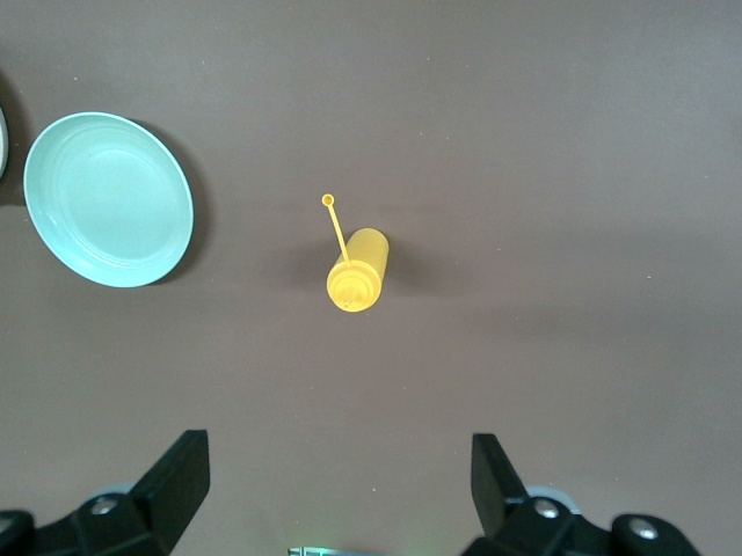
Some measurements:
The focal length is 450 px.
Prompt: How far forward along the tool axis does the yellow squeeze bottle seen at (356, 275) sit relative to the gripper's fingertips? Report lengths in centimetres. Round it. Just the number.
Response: 22

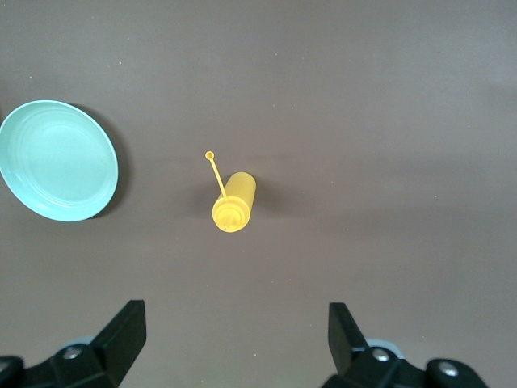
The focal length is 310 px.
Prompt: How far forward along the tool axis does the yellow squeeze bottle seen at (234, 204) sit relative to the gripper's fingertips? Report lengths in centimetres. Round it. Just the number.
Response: 22

